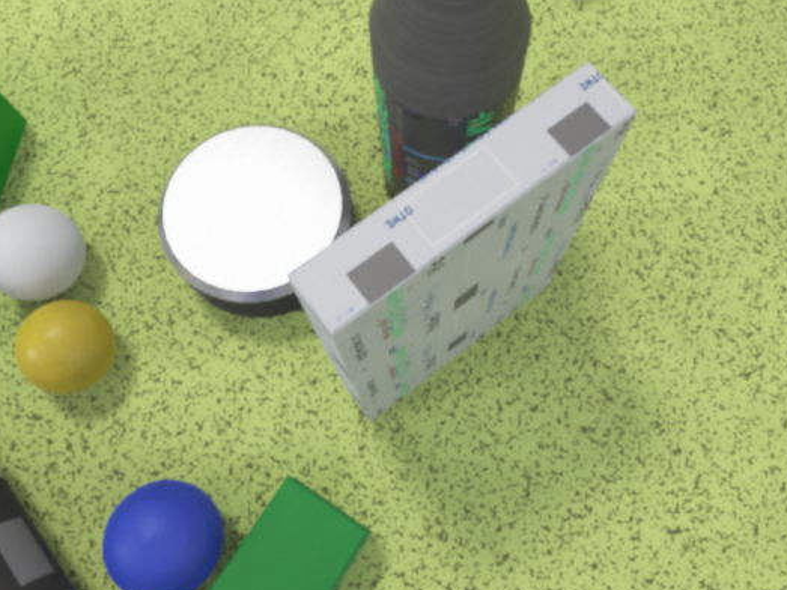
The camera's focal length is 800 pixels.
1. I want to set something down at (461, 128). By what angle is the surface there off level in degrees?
90 deg
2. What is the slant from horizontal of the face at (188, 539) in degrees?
40 deg
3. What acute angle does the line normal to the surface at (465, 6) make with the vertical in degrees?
67 deg
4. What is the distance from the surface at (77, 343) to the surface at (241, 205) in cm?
8.8 cm
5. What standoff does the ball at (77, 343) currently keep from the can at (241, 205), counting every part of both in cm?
3.6 cm
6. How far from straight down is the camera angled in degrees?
16 deg
